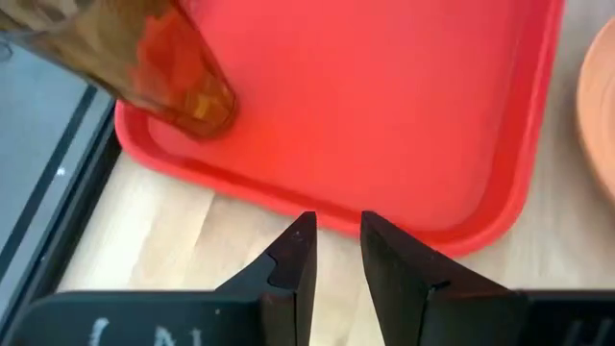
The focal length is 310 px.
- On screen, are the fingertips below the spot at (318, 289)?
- Nope.
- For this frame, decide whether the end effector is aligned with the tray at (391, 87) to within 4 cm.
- nope
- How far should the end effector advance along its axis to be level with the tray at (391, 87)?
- About 18.1 cm.
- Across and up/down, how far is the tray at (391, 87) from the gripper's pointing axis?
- Right by 6.0 cm / up by 3.6 cm.
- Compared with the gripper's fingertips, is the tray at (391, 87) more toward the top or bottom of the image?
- Top.
